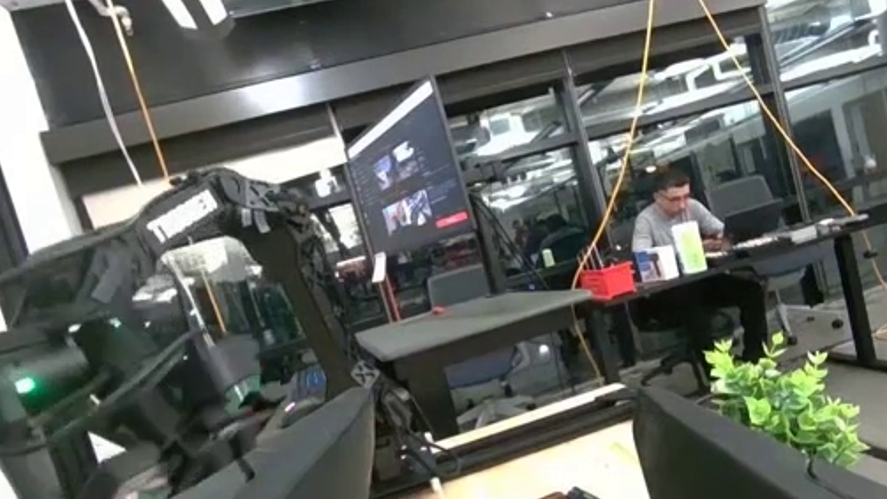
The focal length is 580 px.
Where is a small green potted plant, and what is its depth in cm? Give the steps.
Pixel: (764, 397)
Opposite edges: (708, 353), (856, 424)
Apparent size = √((856 − 708)² + (424 − 353)²) = 164 px
Actual size ≈ 10.5 cm
Depth = focal length × actual size ÷ apparent size = 580 × 10.5 ÷ 164 = 37.1 cm
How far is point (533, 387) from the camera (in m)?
3.50
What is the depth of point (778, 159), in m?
3.83
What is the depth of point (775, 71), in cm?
379.2
